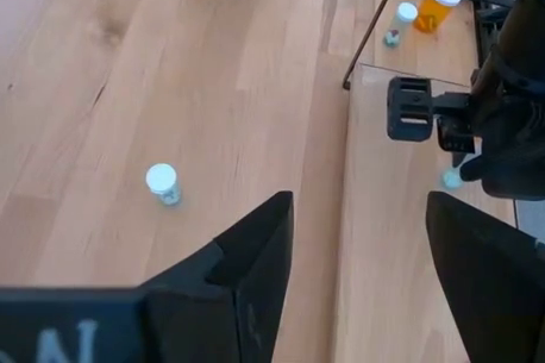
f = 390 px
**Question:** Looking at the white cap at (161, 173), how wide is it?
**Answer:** 2.6 centimeters

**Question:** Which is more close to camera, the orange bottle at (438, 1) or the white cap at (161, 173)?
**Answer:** the white cap

